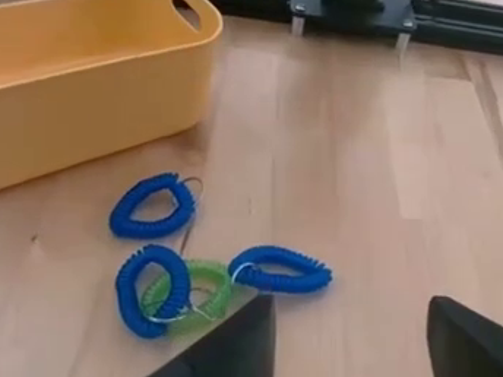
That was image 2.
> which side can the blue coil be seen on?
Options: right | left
left
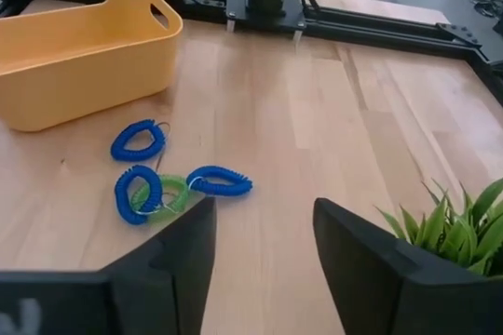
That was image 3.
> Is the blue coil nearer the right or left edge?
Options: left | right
left
